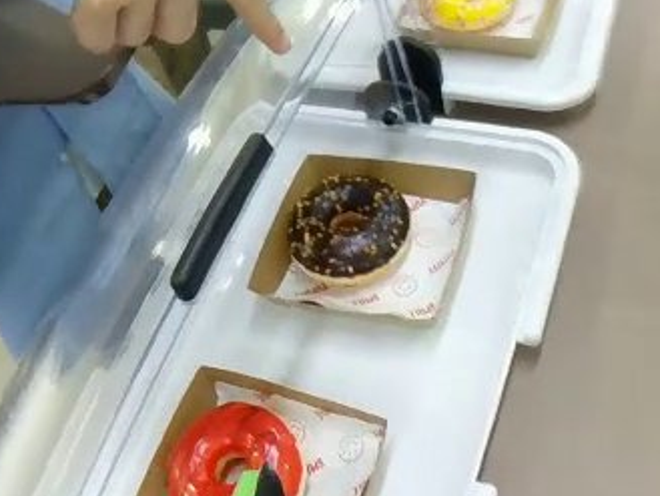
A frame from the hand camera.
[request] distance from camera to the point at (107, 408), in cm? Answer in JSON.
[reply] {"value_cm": 31.4}
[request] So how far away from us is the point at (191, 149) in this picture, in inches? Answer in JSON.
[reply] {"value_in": 15.5}
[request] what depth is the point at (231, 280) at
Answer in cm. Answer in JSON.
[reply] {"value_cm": 56.4}
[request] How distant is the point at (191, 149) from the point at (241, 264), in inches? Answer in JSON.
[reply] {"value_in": 7.4}
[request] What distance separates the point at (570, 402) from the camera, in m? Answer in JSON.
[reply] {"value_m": 0.449}
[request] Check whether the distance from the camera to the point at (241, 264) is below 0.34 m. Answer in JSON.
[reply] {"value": false}
